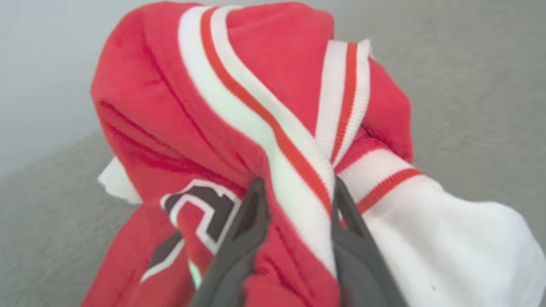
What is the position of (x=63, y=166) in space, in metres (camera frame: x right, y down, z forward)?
(-0.156, 0.009, 0.277)

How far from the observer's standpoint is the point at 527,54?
293 mm

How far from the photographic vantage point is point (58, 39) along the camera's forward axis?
0.354 meters

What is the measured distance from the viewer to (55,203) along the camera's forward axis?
0.261 metres

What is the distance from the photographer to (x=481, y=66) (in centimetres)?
28.9

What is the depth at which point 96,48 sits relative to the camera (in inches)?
14.91

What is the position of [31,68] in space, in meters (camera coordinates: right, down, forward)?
(-0.243, -0.087, 0.366)

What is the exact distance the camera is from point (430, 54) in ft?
0.991

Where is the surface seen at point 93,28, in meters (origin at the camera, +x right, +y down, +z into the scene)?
(-0.181, -0.127, 0.360)

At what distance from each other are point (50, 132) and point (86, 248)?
0.252m

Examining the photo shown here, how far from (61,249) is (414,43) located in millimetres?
323

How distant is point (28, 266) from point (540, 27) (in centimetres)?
46.5

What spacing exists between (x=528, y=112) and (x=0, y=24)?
45.8 centimetres

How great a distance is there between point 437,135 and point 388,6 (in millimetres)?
161

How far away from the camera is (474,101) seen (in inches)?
10.67

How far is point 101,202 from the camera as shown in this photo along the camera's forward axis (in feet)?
0.844

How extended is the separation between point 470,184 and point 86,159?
0.281 metres

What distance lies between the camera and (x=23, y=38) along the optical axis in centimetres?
33.8
